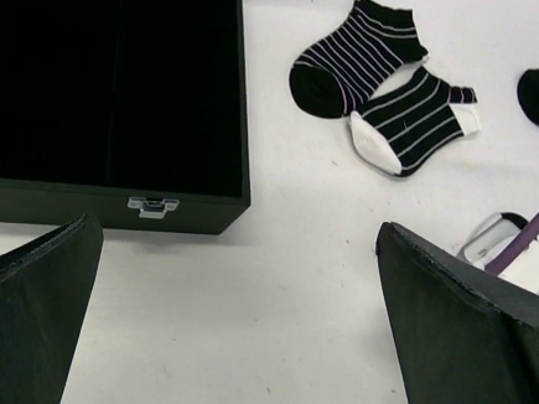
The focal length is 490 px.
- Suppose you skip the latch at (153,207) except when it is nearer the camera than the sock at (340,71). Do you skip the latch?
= no
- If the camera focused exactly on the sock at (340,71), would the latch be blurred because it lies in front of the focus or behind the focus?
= in front of the focus
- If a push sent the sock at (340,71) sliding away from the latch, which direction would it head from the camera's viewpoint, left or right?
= right
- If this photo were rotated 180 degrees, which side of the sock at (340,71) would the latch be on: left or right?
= right
